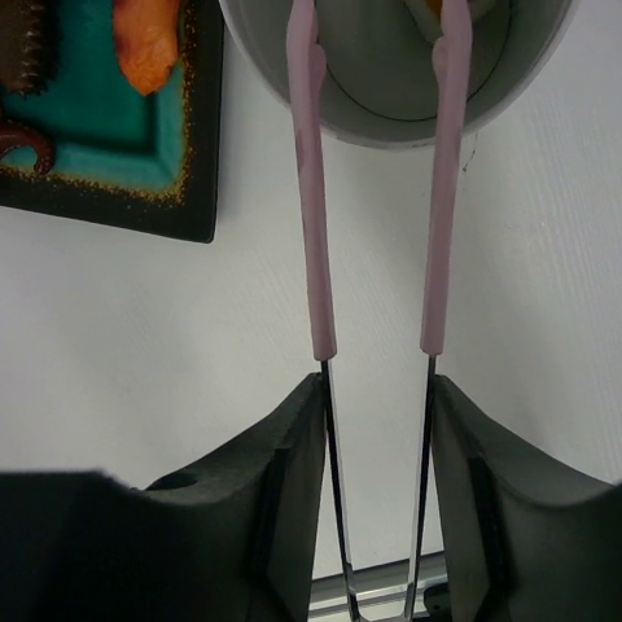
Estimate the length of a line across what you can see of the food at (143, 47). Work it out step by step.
Actual size: about 3.3 cm
Edges: (115, 47), (178, 47)
Apparent size = 178 - 115 = 63 px
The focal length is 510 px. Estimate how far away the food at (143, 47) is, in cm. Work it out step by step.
Distance from the camera = focal length * actual size / apparent size = 510 * 3.3 / 63 = 26.7 cm
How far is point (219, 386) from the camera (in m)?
0.38
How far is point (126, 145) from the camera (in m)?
0.30
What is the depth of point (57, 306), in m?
0.36
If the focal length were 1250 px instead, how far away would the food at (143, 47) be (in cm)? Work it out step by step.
Distance from the camera = focal length * actual size / apparent size = 1250 * 3.3 / 63 = 65.5 cm
